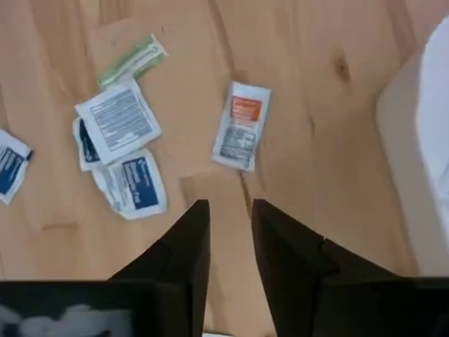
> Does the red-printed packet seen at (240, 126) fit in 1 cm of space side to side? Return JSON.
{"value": false}
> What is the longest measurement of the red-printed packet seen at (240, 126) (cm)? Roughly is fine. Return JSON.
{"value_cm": 6}
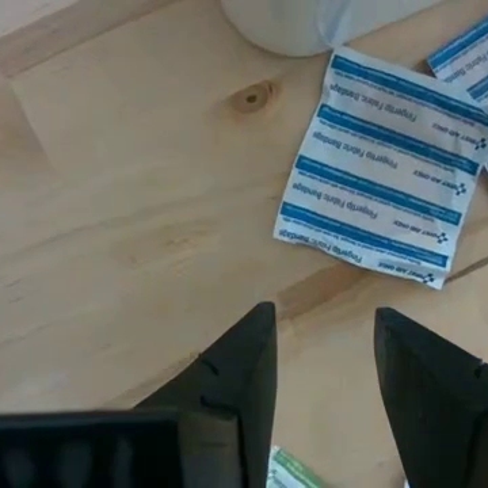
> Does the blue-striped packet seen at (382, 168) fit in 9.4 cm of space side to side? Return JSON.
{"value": true}
